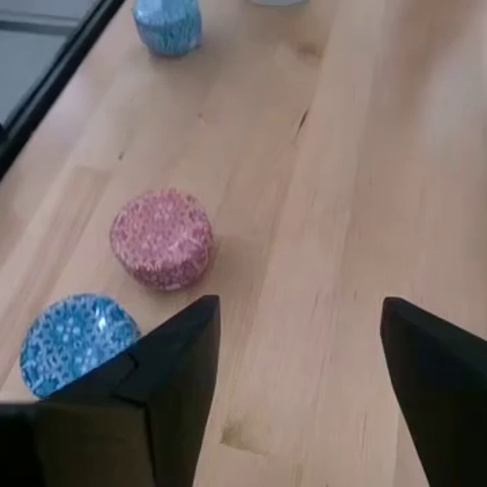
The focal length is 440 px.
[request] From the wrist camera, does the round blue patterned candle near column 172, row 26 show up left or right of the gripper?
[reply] Left
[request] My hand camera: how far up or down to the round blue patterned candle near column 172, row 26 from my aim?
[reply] Up: 9.8 centimeters
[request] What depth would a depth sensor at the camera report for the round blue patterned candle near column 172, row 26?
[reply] 39.1 centimeters
